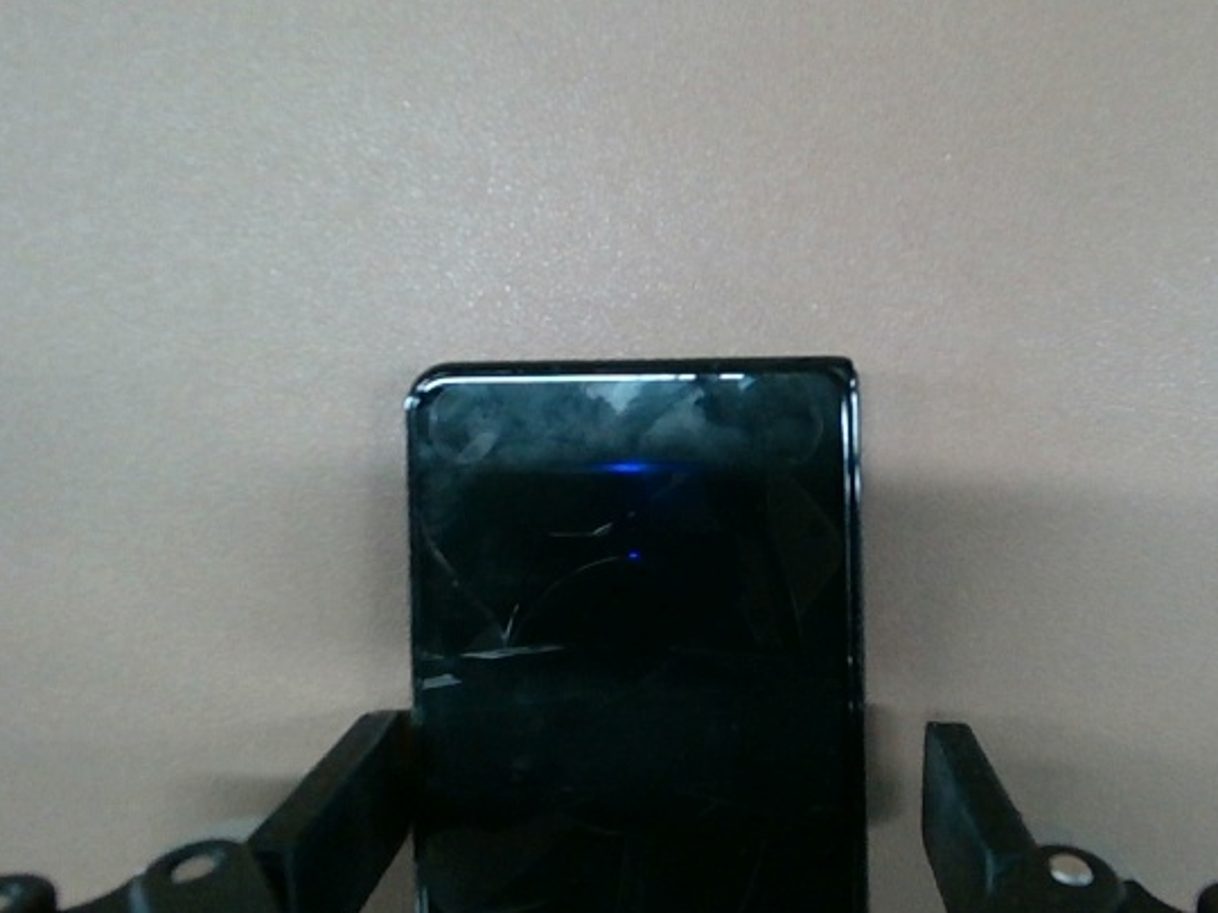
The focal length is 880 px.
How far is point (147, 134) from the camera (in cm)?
14.1
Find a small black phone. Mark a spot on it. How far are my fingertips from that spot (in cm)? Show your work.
Where the fingertips would meet: at (669, 741), depth ≈ 16.4 cm
Small black phone: at (639, 605), depth ≈ 13.6 cm
Forward = object depth - fingertip depth = 13.6 - 16.4 = -2.8 cm
Right of the fingertips ≈ -0.3 cm
Down from the fingertips ≈ -3.2 cm
Total distance = sqrt(forward^2 + right^2 + down^2) = sqrt((-2.8)^2 + (-0.3)^2 + (-3.2)^2) = 4.3 cm
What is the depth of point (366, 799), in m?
0.132
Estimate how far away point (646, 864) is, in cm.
13.6
